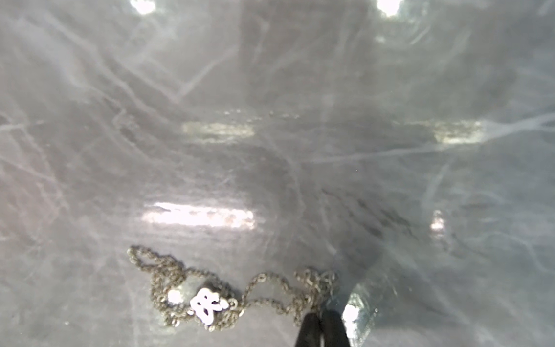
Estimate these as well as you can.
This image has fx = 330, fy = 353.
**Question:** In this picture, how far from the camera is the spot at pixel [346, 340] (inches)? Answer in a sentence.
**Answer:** In this image, the depth of the spot at pixel [346, 340] is roughly 3.3 in.

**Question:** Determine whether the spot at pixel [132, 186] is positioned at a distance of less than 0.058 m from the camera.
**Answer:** no

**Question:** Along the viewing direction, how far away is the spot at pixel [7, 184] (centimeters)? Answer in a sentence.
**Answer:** Along the camera's viewing axis, the spot at pixel [7, 184] is 10.5 cm out.

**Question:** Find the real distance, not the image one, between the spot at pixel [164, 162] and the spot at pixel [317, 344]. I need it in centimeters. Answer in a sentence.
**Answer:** The spot at pixel [317, 344] lies at a distance from the spot at pixel [164, 162] of about 5.8 cm.

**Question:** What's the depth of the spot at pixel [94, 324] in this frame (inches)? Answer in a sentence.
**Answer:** The camera sees the spot at pixel [94, 324] at a depth of 4.8 in.

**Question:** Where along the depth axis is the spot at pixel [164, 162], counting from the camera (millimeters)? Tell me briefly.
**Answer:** The spot at pixel [164, 162] sits 93 mm from the camera.

